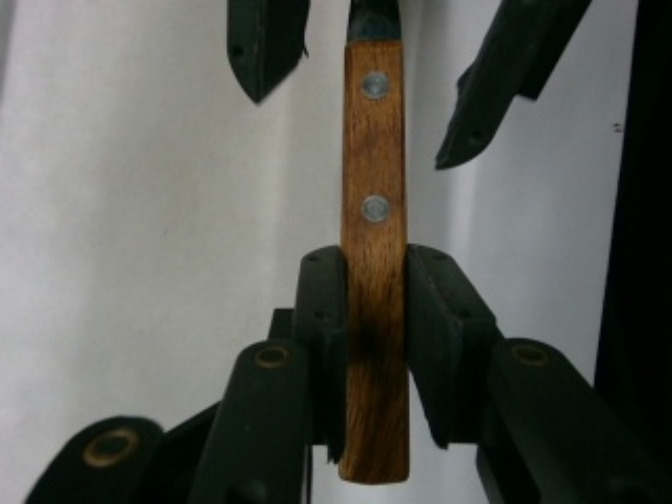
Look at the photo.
How far is it from the riveted wooden handle at (374, 198) over to the point at (202, 368)? Answer: 9.9 cm
depth of the riveted wooden handle at (374, 198) Answer: 8.5 cm
the depth at the point at (145, 30)? Answer: 16.3 cm
For this image, determine the depth of the point at (240, 36). Answer: 9.6 cm
Depth of the point at (166, 297) from the viewer? Answer: 15.6 cm
Which of the point at (586, 169) and the point at (318, 404) is at the greater distance from the camera? Answer: the point at (586, 169)
please estimate depth for the point at (507, 240) Answer: 14.1 cm
